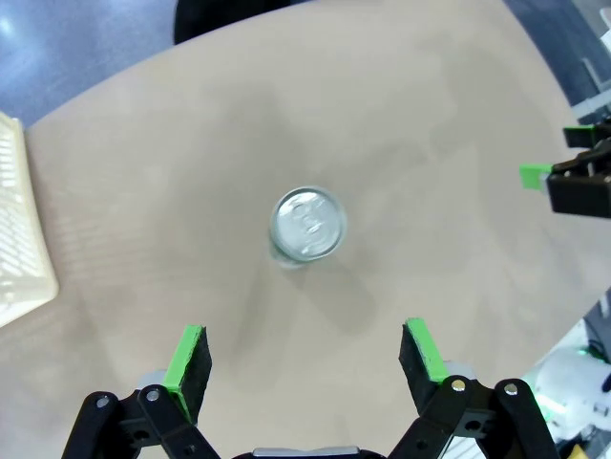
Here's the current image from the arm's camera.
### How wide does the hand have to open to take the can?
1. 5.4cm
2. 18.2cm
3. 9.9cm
1

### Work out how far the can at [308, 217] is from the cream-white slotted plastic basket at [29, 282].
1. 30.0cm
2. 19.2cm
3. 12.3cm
1

